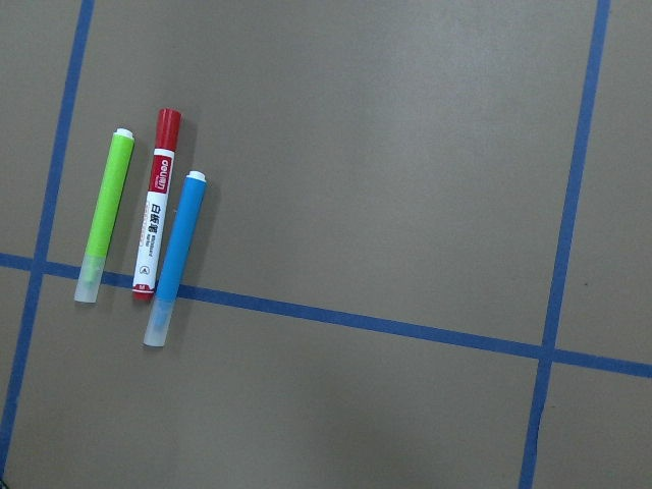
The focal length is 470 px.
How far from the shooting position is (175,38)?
36.8 centimetres

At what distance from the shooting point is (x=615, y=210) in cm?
35.9

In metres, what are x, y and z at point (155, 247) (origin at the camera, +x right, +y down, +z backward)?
(-0.127, 0.003, -0.350)

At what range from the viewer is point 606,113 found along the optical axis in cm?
36.2

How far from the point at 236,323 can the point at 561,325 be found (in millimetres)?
247

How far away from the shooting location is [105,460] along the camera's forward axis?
0.354 metres

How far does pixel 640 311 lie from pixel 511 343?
101 mm

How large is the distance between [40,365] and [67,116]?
0.193 m

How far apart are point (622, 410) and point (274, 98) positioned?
356 mm

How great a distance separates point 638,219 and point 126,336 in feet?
1.317

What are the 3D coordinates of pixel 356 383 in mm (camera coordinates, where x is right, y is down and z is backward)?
(23, 107, -356)

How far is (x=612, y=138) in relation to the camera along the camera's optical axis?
361 mm

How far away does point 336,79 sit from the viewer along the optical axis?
0.365 m

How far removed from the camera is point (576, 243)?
1.176ft

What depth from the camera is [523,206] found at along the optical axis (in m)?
0.360

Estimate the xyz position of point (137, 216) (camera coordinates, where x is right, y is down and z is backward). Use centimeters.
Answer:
(-14.6, -2.0, -36.4)

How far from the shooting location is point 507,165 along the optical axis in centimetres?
36.1

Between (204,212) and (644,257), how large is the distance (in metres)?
0.339
